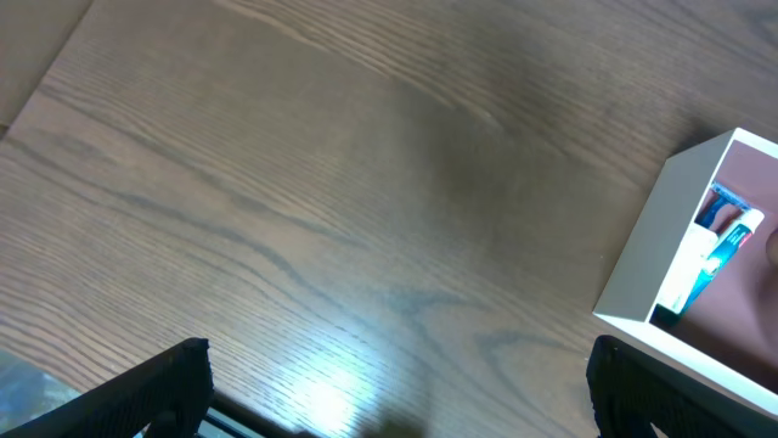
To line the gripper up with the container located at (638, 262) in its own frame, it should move 9 in right and 5 in down.
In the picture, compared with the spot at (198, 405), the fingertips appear higher.
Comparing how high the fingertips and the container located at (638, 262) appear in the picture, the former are lower.
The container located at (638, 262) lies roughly 14 in from the fingertips.
